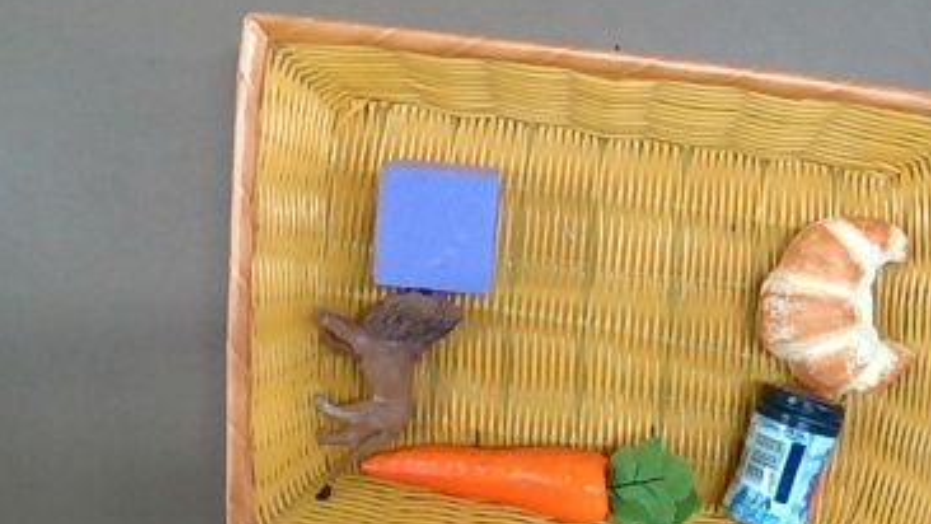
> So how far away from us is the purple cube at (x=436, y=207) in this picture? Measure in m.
0.495 meters
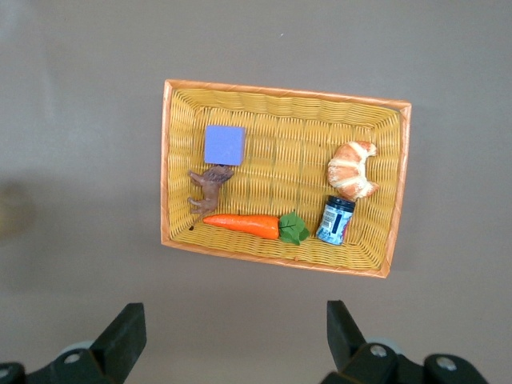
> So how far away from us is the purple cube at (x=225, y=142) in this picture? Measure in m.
0.501 meters
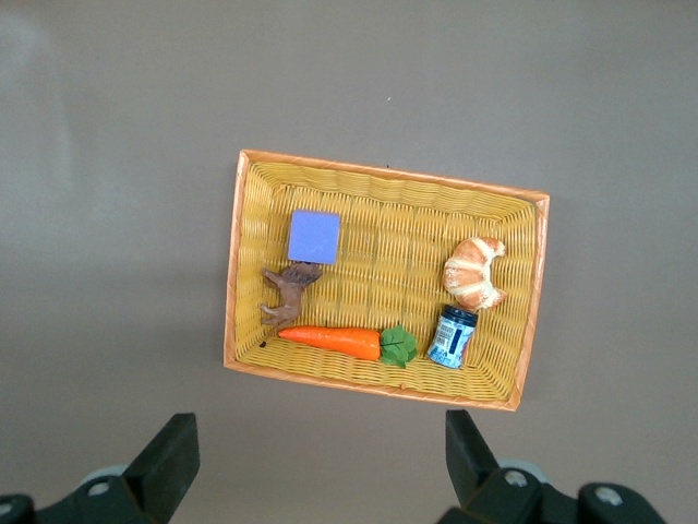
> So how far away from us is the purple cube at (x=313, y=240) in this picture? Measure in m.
0.525 meters
